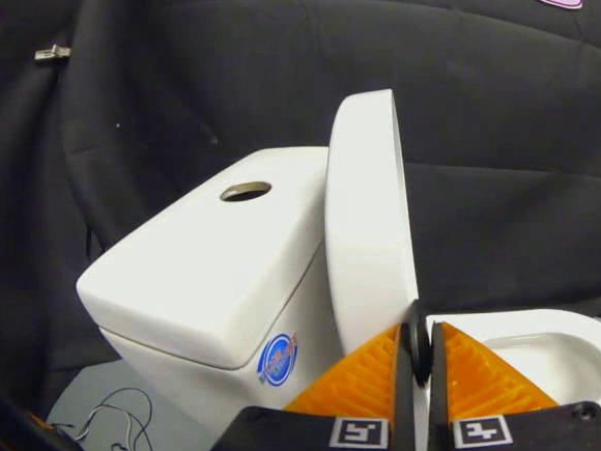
**Compute the depth of the spot at [539, 318] in camera coordinates. Give it in cm. Answer in JSON.**
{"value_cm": 47.8}

**camera to the spot at [548, 128] distance pls
Give it in cm. Answer in JSON.**
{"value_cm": 59.7}

**The spot at [178, 227] is how far from the camera in cm? Answer in JSON.**
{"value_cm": 26.4}

